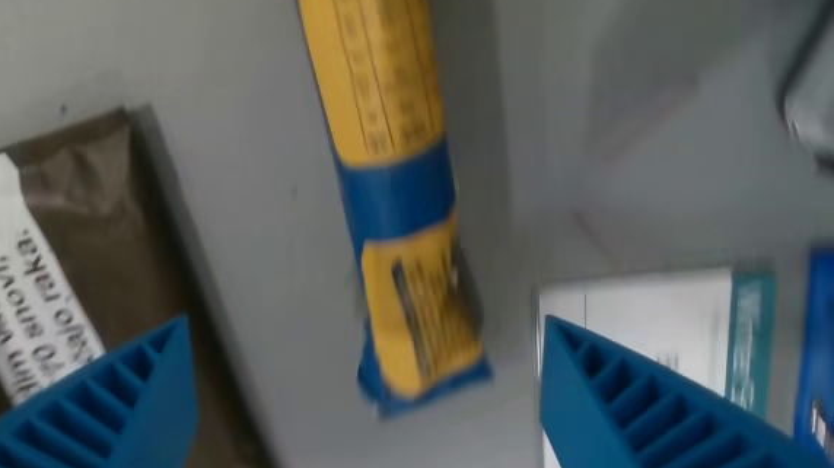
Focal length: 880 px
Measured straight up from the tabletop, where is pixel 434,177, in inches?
1.1 inches
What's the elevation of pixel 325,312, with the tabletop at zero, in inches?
0.0 inches
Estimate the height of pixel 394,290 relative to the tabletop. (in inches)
1.3 inches
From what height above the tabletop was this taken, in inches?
10.4 inches
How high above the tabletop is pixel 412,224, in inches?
1.3 inches
